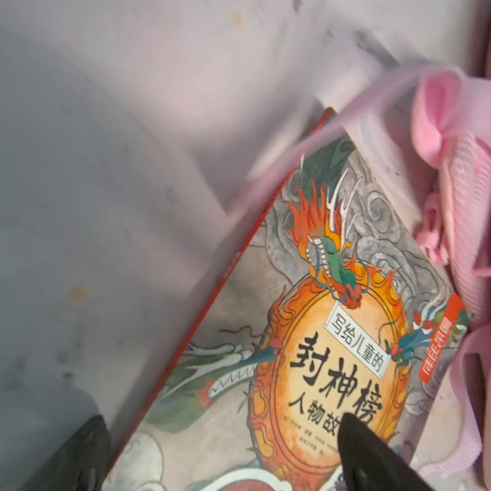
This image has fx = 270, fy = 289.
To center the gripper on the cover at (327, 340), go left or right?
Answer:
Right.
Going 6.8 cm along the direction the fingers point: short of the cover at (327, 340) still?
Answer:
No.
